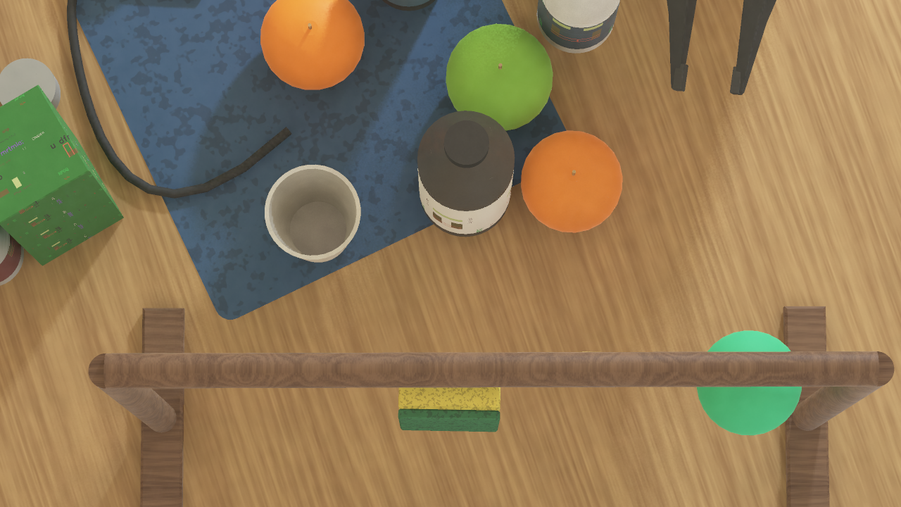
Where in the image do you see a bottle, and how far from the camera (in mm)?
(465, 172), 1993 mm

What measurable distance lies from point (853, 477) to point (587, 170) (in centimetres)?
29.7

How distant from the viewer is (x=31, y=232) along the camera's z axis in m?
2.037

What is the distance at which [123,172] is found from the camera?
7.118 ft

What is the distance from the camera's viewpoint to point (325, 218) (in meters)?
2.168

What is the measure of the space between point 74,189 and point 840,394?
52.7 centimetres

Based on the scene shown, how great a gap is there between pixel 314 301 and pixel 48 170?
0.276 metres

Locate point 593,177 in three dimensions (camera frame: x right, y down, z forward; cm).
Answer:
(10.1, -5.4, 210.9)

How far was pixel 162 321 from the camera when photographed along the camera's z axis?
7.054ft

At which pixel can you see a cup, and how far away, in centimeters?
(312, 213), 216.8 centimeters

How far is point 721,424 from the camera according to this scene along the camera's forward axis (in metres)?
1.879

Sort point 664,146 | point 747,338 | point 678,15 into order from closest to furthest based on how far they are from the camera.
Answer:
1. point 747,338
2. point 678,15
3. point 664,146

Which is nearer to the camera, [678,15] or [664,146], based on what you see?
[678,15]

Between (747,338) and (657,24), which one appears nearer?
(747,338)

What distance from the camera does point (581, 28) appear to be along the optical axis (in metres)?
2.103

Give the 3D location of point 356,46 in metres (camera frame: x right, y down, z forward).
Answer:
(-0.068, -0.149, 2.138)

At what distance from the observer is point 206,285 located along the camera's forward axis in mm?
2165

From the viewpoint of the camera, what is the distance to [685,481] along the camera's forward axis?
2.146 metres

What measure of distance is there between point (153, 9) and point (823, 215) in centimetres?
51.6
